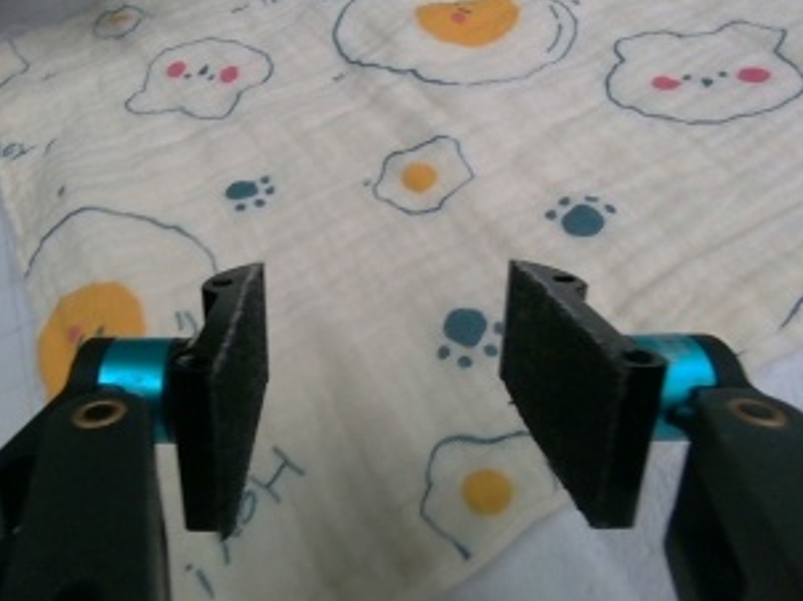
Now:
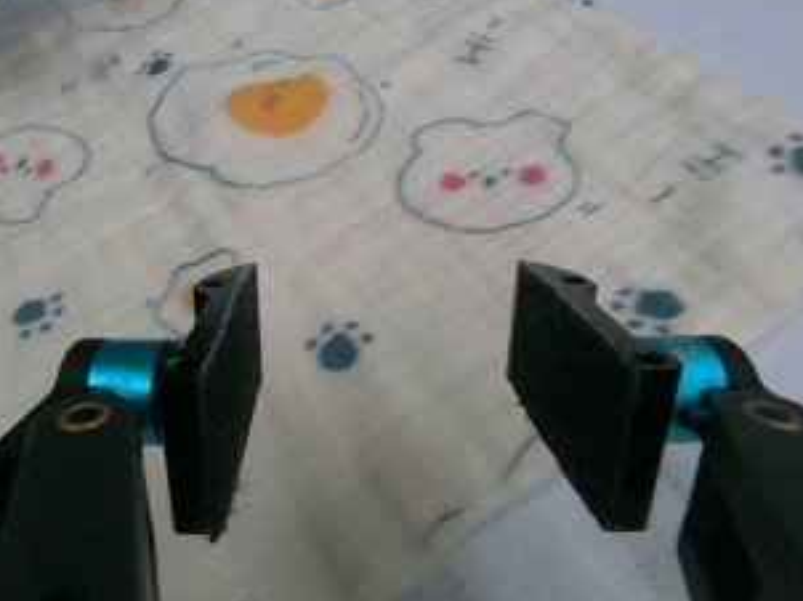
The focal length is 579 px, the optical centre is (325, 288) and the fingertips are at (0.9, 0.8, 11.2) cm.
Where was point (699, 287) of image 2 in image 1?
out of view
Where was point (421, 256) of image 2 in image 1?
[648, 144]
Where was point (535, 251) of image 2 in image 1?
[774, 137]
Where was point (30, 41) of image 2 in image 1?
out of view
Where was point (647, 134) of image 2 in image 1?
out of view
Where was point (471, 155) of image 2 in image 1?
[680, 61]
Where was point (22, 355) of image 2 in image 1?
[240, 224]
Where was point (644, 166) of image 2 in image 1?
out of view
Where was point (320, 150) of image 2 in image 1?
[518, 58]
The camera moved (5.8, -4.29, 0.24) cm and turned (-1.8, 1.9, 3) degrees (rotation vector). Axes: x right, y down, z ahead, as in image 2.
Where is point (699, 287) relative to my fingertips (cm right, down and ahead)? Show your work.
Same point in image 1: out of view, so can't triangulate
Depth by eye ≈ 14.6 cm
Right of the camera = (x - centre x) × depth / focal length = (699 - 325) × 14.6 / 579 = 9.4 cm
Down from the camera = (y - centre y) × depth / focal length = (287 - 288) × 14.6 / 579 = 0.0 cm
Offset = (right, down, depth) - fingertips = (9.4, 0.0, 14.6) - (0.9, 0.8, 11.2) = (8.5, -0.8, 3.4) cm
Between the fingers? no
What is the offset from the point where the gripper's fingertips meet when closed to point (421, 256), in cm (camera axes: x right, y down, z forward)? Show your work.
Same point in image 1: (648, 144)
Lens distortion: small
Without the rotation = (648, 144) rotated by (1.8, -1.9, -3) degrees = (618, 111)
Shift in x = 618 - 421 = 197 px
Pixels from centre = 618 - 325 = 293 px
Depth = (focal length × move right - pixels from centre × move ahead) / shift = (579 × 5.8 - 293 × 0.24) / 197 = (3358.2 - 70.32) / 197 = 3287.88 / 197 = 16.7 cm
Right of the camera = (x - centre x) × depth / focal length = (421 - 325) × 16.7 / 579 = 2.8 cm
Down from the camera = (y - centre y) × depth / focal length = (256 - 288) × 16.7 / 579 = -0.9 cm
Offset = (right, down, depth) - fingertips = (2.8, -0.9, 16.7) - (0.9, 0.8, 11.2) = (1.9, -1.7, 5.5) cm
Between the fingers? no
